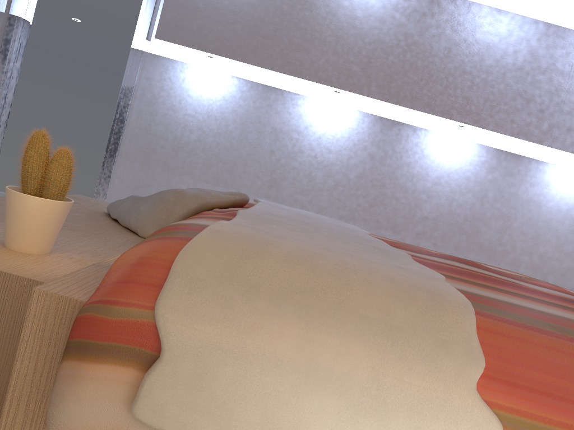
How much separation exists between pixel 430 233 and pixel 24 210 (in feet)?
10.4

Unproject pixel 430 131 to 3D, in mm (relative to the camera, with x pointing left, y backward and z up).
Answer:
(-1084, -3749, 632)

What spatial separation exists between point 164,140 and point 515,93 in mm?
2569

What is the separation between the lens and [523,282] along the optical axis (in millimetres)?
1819

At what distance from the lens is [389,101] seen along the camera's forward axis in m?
3.52

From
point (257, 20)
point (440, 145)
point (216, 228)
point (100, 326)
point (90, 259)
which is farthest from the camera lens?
point (440, 145)

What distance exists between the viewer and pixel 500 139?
12.2 feet

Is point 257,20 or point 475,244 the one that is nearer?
point 257,20

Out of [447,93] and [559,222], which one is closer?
[447,93]

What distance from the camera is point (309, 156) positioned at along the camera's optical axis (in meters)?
3.76

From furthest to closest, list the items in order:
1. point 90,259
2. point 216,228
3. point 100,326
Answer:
point 90,259, point 216,228, point 100,326

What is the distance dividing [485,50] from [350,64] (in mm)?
955

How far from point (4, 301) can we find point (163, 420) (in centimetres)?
47

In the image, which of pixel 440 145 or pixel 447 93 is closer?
pixel 447 93

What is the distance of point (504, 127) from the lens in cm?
353

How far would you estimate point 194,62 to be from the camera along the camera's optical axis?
3.72 meters

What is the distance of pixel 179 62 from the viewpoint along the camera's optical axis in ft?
12.2

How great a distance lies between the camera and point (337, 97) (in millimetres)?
3733

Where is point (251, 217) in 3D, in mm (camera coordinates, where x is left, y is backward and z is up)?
(84, -1168, -6)

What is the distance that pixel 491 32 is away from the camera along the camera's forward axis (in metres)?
3.49

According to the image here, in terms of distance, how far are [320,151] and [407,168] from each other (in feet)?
2.19

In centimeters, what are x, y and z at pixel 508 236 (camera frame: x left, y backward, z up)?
(-169, -379, -16)

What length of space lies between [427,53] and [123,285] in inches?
130
